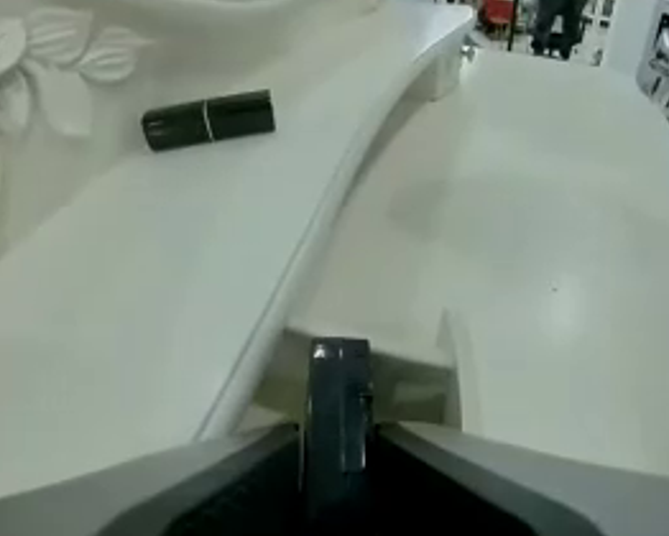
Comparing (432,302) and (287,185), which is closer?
(287,185)

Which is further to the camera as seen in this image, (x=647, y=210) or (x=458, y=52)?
(x=458, y=52)

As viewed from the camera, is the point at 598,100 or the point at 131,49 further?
the point at 598,100

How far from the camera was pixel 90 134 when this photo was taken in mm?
170

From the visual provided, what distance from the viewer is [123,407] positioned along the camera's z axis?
0.100 m

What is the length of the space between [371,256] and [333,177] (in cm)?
8.2

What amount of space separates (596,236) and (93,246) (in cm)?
31.0

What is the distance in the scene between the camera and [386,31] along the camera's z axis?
37.6cm

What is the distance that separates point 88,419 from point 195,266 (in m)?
0.064

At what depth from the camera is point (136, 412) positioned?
0.324ft

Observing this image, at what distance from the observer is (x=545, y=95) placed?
1.456 ft

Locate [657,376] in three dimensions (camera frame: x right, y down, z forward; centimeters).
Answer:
(17.4, 6.1, 17.0)

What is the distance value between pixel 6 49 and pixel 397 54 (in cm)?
29.0

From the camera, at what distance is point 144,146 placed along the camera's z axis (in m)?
0.204

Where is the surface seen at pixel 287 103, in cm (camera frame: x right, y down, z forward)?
(-3.1, -10.9, 23.9)

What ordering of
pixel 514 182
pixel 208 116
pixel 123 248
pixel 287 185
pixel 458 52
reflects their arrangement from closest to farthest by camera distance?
pixel 123 248 → pixel 287 185 → pixel 208 116 → pixel 514 182 → pixel 458 52

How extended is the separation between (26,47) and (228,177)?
110mm

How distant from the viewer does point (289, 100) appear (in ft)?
0.790

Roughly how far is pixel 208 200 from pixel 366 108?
118 mm

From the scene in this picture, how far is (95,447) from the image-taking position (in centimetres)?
9.1

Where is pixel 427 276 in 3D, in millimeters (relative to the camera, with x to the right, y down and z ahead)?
(56, 6, 230)

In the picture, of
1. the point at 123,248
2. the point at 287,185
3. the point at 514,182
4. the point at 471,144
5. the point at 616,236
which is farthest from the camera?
the point at 471,144

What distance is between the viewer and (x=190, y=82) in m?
0.221
